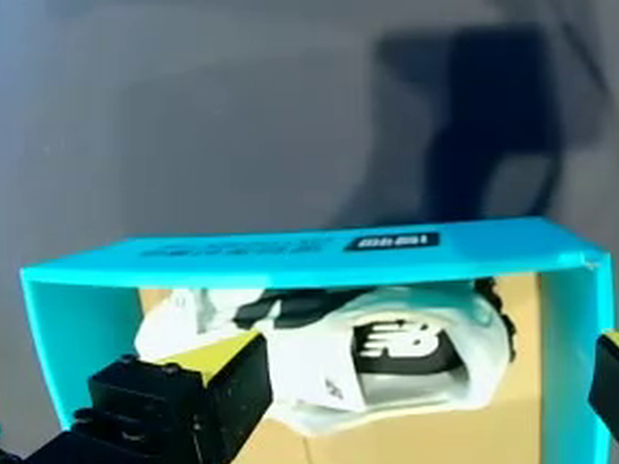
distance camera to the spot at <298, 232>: 37 centimetres
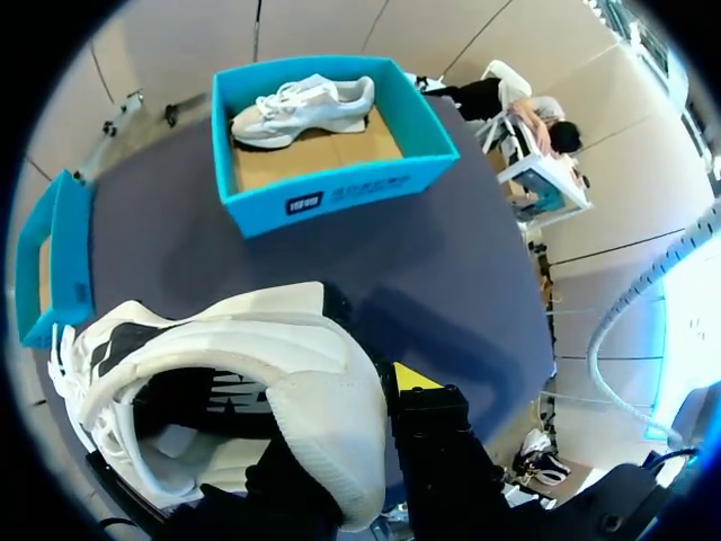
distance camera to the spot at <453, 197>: 51 centimetres
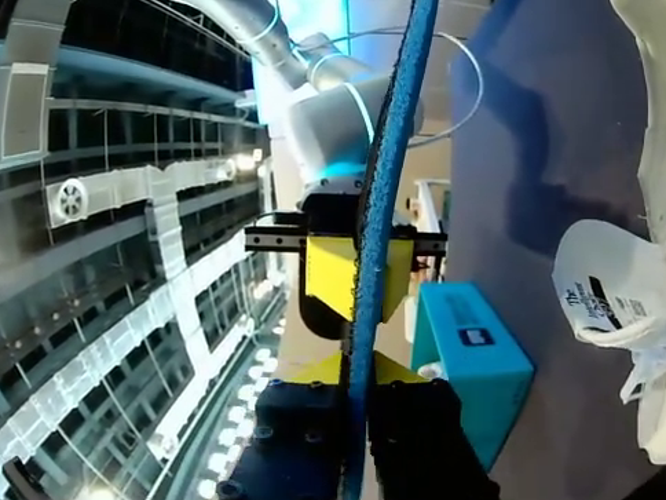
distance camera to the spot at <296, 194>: 243 centimetres
